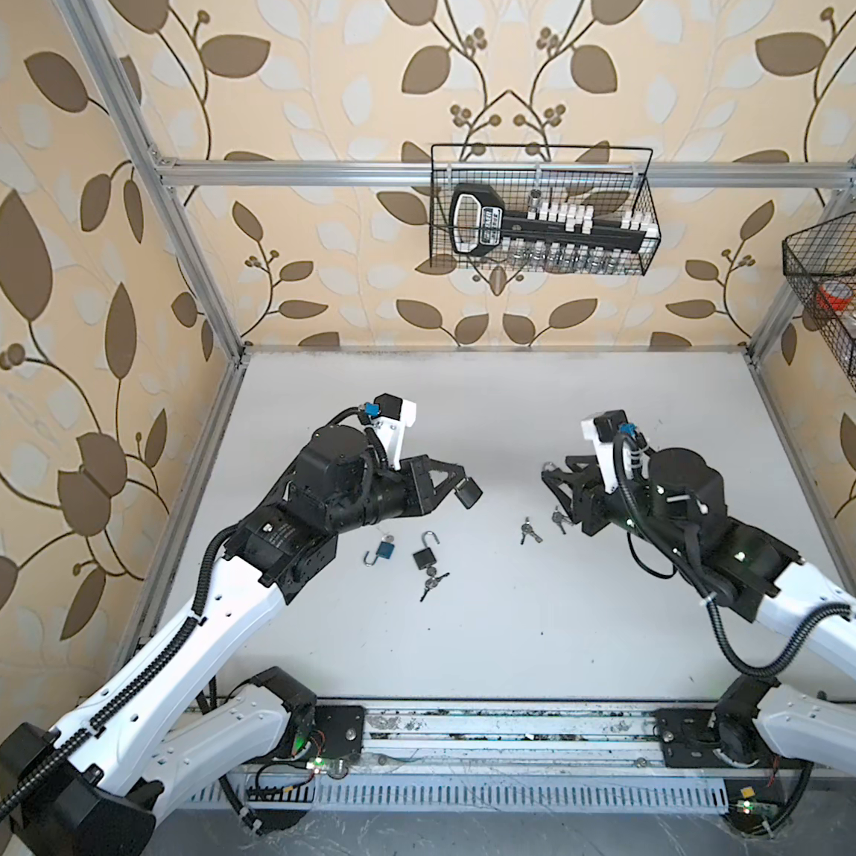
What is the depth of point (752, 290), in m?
1.140
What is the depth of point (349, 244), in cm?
106.0
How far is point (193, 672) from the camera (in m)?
0.440
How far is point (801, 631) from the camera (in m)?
0.479
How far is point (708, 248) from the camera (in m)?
1.061
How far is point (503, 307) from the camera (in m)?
1.191
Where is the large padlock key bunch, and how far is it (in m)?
(432, 579), 0.892 m
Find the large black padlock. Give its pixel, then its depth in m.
(423, 559), 0.916 m
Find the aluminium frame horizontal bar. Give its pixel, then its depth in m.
(171, 173), 0.929 m
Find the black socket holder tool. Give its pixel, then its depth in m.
(480, 222), 0.857 m
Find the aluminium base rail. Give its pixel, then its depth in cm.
(369, 758), 73.6 cm
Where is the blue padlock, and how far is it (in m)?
(385, 550), 0.929 m
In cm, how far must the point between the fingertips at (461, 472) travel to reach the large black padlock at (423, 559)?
27.8
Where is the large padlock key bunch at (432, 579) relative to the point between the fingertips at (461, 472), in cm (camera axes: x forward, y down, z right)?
18.6, 19.8, -4.8
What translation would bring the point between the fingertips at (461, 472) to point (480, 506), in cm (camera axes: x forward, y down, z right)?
-0.2, 4.3, 2.4
